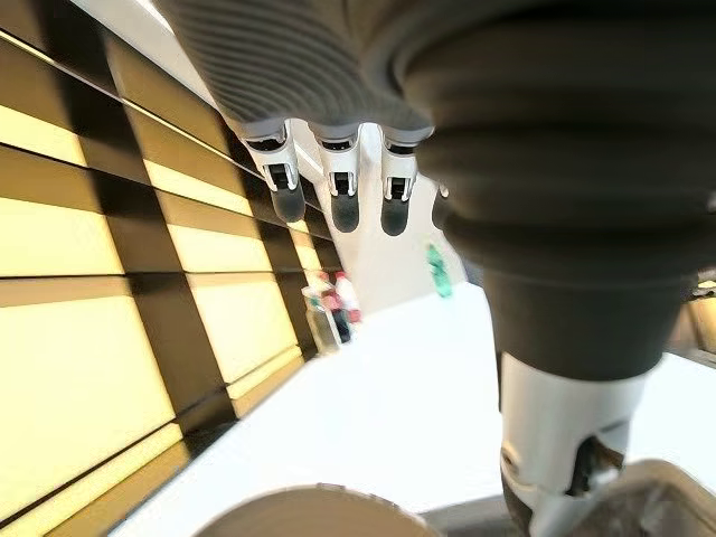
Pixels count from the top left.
**I'd like to know the distance between pixel column 396, row 121 and pixel column 602, row 387. I need it in centimeters.**
8.2 cm

**i need the depth for pixel column 564, row 443
I need it in centimeters.**
7.3 cm

**Which one's nearer, pixel column 396, row 121 or pixel column 602, row 387?**
pixel column 602, row 387

**Depth to pixel column 671, row 304, please. I need it in centimeters.**
5.8 cm

**distance camera pixel column 271, row 28
I need it in centimeters.**
6.5 cm

**What distance separates pixel column 492, row 231 from the camera? I need it in centimeters.**
6.1 cm

**depth from camera for pixel column 545, row 62
I need it in centimeters.**
4.5 cm

